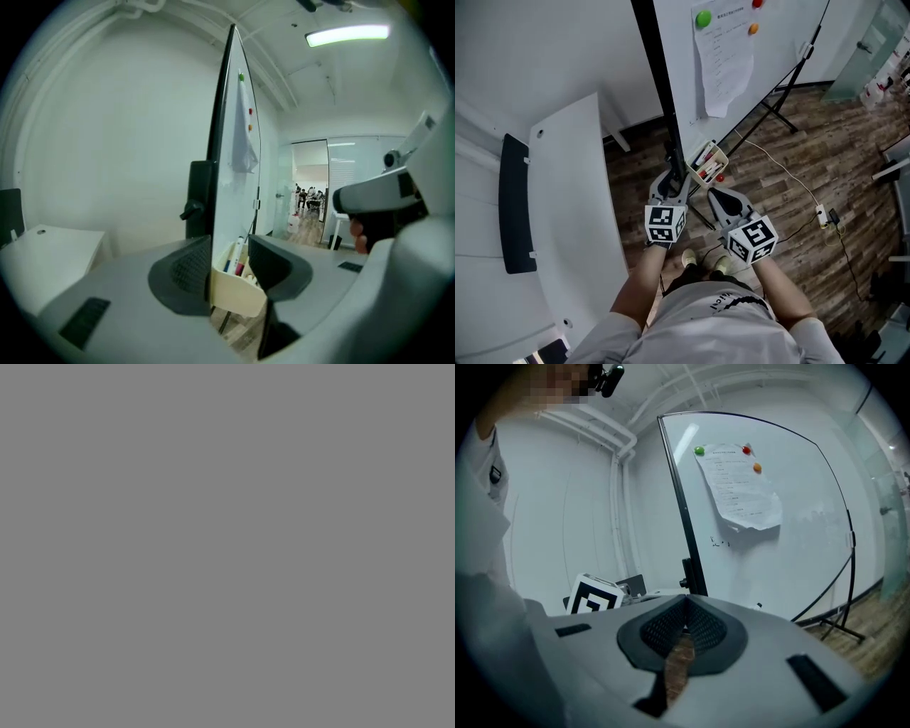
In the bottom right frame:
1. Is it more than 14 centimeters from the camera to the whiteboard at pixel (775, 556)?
yes
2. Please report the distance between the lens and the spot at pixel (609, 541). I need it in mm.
968
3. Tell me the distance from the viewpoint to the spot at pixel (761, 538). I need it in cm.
23.7
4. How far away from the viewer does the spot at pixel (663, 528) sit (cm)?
125.9
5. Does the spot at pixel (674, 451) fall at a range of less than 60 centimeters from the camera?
yes
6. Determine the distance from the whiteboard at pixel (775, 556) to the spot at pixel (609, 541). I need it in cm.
124.2
